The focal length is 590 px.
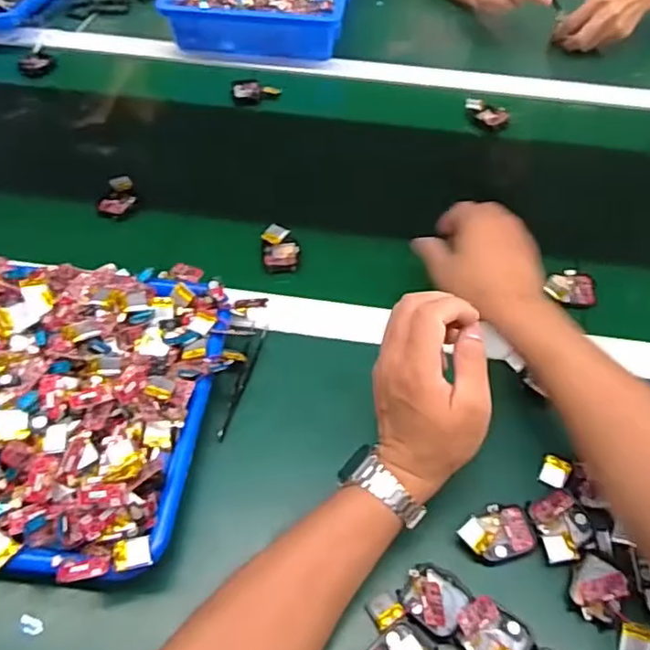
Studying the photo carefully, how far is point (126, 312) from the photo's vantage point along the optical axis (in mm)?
496

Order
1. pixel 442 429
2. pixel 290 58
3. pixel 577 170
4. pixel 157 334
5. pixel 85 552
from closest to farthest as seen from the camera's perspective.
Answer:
pixel 442 429, pixel 85 552, pixel 157 334, pixel 290 58, pixel 577 170

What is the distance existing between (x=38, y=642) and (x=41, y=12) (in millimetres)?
814

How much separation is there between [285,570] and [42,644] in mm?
183

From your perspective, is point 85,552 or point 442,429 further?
point 85,552

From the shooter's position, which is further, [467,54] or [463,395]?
[467,54]

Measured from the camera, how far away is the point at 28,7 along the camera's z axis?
2.722 feet

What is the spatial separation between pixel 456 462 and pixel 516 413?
0.13m

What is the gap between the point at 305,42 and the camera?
0.80 m

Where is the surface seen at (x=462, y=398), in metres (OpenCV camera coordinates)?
(0.087, 0.046, 0.370)

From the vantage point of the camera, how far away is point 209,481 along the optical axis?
1.528ft

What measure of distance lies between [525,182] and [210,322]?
3.161 feet

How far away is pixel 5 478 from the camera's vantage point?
0.42 metres

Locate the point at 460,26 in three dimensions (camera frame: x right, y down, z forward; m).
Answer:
(0.206, -0.454, 0.885)

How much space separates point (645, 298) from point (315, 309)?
768 mm

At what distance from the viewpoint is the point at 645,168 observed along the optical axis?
1.01 metres

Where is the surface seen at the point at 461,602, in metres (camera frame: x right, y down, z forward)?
(0.092, 0.187, 0.396)

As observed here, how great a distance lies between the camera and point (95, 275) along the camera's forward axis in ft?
1.71

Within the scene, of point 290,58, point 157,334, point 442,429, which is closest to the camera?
point 442,429

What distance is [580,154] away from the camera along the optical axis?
1.12m

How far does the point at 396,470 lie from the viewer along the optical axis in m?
0.38

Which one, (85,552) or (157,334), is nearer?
(85,552)

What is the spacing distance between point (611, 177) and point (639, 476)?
2.896 feet
